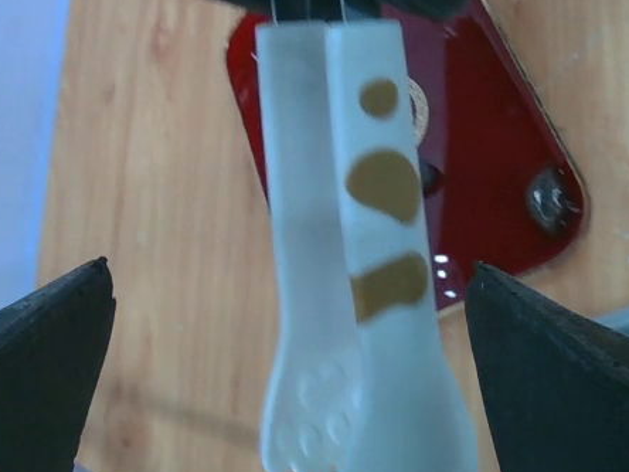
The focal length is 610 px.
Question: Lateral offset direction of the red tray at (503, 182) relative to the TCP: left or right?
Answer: right

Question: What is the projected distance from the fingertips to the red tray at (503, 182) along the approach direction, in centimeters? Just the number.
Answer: 12.0

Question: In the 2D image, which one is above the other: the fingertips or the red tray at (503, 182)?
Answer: the red tray at (503, 182)

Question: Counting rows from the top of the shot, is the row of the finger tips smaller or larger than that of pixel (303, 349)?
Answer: smaller

